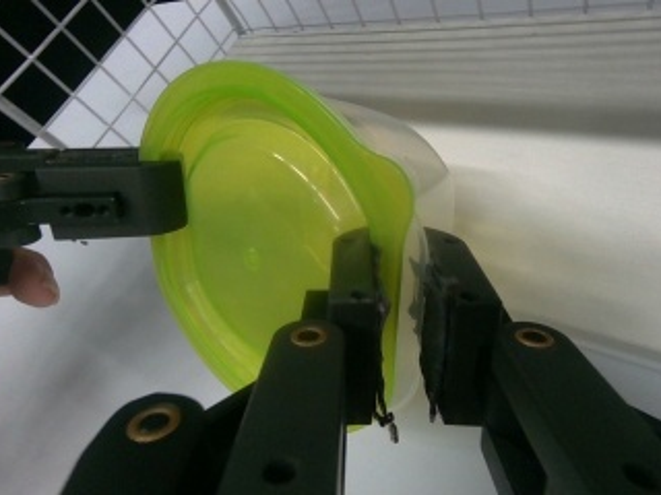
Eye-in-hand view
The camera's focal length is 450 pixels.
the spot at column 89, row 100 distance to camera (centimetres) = 43
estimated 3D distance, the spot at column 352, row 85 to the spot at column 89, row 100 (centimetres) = 30
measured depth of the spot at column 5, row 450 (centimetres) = 24
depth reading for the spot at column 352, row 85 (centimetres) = 25
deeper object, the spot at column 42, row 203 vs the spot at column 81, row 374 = spot at column 81, row 374
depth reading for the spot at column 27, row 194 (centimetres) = 14
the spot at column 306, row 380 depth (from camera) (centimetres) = 6
